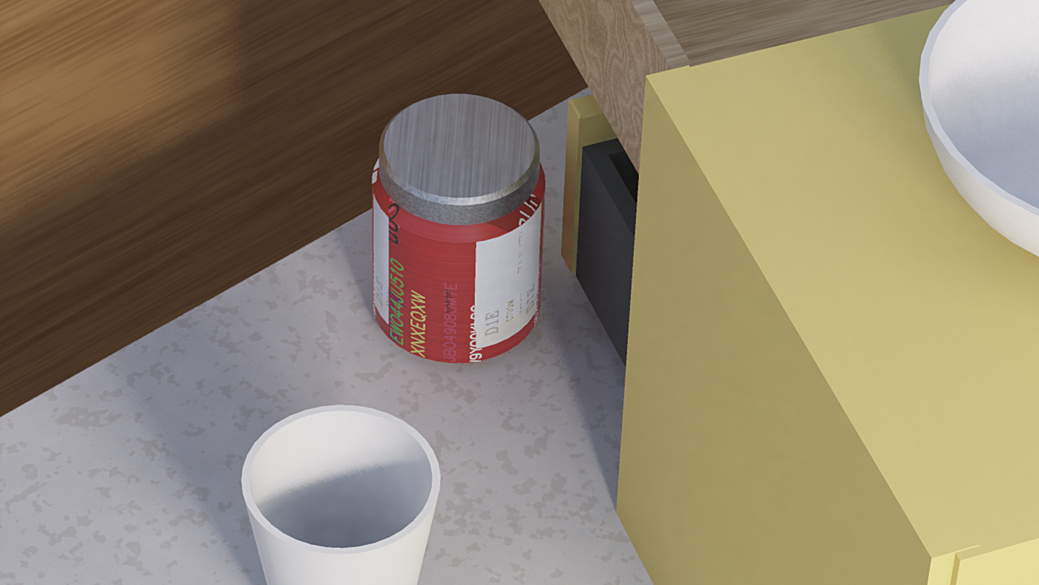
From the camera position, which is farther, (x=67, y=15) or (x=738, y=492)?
(x=67, y=15)

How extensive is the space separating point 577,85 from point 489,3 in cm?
11.0

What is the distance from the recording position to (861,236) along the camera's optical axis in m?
1.268

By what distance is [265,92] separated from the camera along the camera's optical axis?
5.818ft

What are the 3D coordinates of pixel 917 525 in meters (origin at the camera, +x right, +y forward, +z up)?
(0.125, 1.178, -0.073)

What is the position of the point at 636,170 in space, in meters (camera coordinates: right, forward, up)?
(0.047, 1.514, 0.049)

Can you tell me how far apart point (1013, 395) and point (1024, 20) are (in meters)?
0.152

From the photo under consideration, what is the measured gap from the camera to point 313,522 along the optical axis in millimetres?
1449

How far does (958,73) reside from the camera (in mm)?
1283

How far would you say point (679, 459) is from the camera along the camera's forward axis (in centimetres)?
139.3

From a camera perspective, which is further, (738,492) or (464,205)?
(464,205)

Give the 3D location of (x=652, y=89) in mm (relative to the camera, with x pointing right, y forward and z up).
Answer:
(47, 1317, 71)

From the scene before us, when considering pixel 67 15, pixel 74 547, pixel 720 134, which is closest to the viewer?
pixel 720 134

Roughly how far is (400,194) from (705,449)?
7.66 inches

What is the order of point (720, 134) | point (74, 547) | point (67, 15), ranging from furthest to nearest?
point (67, 15) → point (74, 547) → point (720, 134)

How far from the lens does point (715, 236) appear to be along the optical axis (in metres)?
1.291

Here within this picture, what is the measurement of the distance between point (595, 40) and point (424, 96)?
0.414 metres

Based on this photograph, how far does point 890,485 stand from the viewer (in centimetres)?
118.9

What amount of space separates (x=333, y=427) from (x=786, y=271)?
0.240 metres

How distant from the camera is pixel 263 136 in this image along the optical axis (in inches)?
70.55

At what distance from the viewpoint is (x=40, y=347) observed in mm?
1771

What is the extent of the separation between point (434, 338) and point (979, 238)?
1.060 feet

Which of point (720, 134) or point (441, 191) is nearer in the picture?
point (720, 134)
